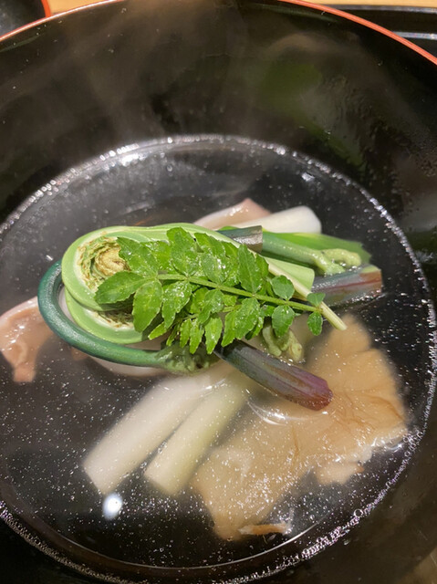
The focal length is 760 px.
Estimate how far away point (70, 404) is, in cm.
20.6
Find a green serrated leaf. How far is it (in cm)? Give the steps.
Pixel: (146, 304)
Edges: (138, 330), (154, 280)
Size in the image = √((154 − 138)² + (330 − 280)²) = 52 px
True size ≈ 1.2 cm
Depth = focal length × true size ÷ size in the image = 760 × 1.2 ÷ 52 = 17.5 cm
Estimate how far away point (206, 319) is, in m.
0.18
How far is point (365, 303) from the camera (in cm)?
22.0
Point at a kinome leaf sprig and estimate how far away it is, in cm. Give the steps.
Pixel: (202, 291)
Edges: (104, 280), (321, 309)
Size in the image = √((321 − 104)² + (309 − 280)²) = 219 px
True size ≈ 5.2 cm
Depth = focal length × true size ÷ size in the image = 760 × 5.2 ÷ 219 = 18.0 cm
